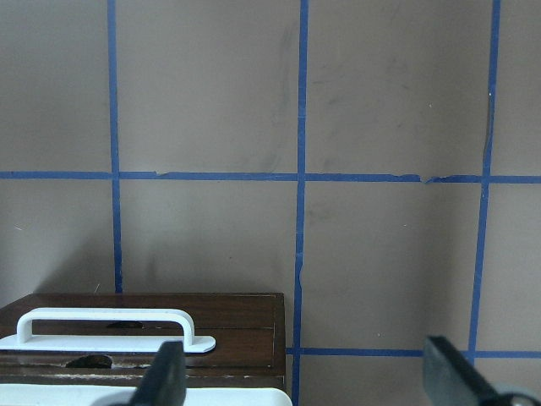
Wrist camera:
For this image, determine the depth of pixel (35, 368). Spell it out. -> Thirty-four centimetres
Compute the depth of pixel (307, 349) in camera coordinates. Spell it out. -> Fifty-four centimetres
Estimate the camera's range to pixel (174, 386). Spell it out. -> Thirteen centimetres
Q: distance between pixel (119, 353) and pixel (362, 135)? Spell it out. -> Thirty-seven centimetres
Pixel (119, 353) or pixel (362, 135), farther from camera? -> Pixel (362, 135)
